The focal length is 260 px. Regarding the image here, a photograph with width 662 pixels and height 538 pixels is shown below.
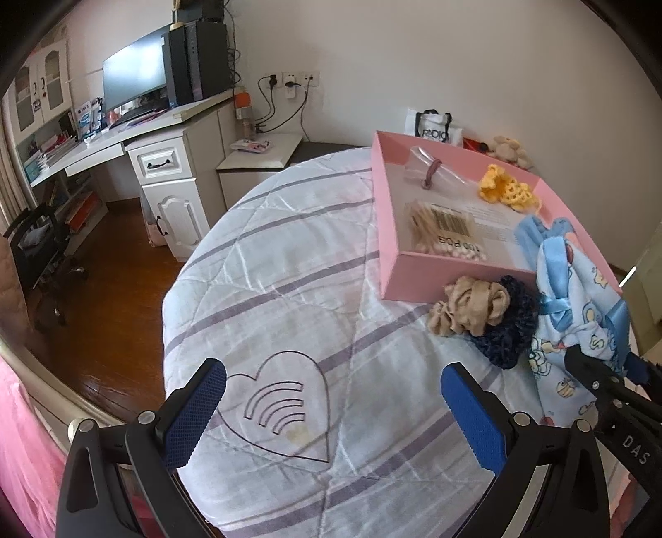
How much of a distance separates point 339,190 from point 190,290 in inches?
8.69

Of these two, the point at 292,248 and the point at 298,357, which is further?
the point at 292,248

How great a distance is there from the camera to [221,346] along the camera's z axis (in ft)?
0.641

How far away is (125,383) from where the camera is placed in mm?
1009

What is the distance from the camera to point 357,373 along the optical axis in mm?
185

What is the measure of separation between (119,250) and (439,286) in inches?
89.31

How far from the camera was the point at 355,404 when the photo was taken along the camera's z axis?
17.2 centimetres

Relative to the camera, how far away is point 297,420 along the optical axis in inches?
6.44

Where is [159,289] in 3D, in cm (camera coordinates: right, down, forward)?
(-107.1, 1.5, 138.9)

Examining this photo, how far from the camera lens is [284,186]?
0.336 m

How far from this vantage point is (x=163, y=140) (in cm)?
89.7

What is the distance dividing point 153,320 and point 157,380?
375 millimetres

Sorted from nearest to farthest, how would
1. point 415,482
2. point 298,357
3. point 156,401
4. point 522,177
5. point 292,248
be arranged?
point 415,482
point 298,357
point 292,248
point 522,177
point 156,401

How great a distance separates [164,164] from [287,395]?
1335 mm

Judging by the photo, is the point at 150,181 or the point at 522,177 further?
the point at 150,181

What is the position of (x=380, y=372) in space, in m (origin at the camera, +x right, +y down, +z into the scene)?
(0.037, 0.064, 0.186)

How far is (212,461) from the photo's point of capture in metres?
0.139

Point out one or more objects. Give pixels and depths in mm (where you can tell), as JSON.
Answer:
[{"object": "cotton swab pack", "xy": [443, 231]}, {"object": "pink tray", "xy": [387, 238]}, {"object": "beige scrunchie", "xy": [472, 307]}, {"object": "blue ribbon", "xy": [557, 267]}, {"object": "monitor", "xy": [136, 79]}, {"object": "quilted round table", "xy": [289, 255], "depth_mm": 255}]
